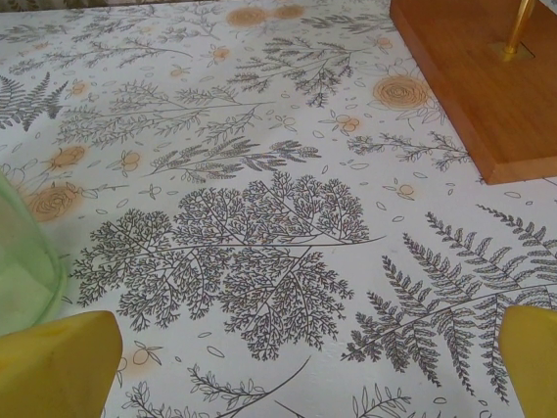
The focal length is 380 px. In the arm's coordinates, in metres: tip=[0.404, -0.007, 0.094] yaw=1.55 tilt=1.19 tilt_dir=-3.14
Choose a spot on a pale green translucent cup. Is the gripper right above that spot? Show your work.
Pale green translucent cup: pixel (26, 273)
Going straight down, the gripper lands at: (320, 407)
Offset right in the image ≈ -0.125 m
Offset up in the image ≈ 0.047 m
Image right, in the arm's axes = (cos(yaw), sin(yaw)) = (cos(1.55), sin(1.55)) = (0.021, 1.000)
Image up, in the arm's axes = (-sin(yaw), cos(yaw)) = (-1.000, 0.021)
Move = offset right × image right + offset up × image up = -0.125 × (0.021, 1.000) + 0.047 × (-1.000, 0.021) = (-0.050, -0.124) m
Target = tip + move = (0.404, -0.007) + (-0.050, -0.124) = (0.354, -0.131) m
Distance to move = √((-0.050)² + (-0.124)²) = 0.134 m
Lined up (within 0.02 m)? 0.134 ≥ 0.02, so no
